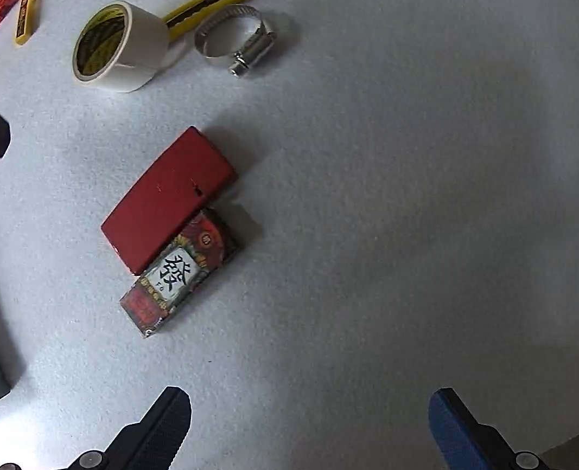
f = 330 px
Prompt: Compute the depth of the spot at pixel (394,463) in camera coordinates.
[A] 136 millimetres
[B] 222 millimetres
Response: A

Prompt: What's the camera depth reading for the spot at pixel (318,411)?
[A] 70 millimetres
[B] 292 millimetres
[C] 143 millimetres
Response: C

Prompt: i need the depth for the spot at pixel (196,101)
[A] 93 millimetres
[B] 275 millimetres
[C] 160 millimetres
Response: C

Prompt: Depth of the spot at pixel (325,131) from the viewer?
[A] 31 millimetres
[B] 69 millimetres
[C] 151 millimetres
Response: C

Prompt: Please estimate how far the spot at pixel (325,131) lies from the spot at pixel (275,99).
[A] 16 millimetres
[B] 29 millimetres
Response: B

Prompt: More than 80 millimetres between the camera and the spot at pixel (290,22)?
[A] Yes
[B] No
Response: A

